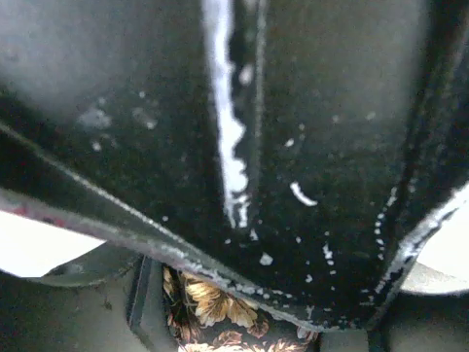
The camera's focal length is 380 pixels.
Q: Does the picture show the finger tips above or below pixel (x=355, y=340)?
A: above
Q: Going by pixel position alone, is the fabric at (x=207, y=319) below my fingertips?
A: yes
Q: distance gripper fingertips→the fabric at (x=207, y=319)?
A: about 5.4cm
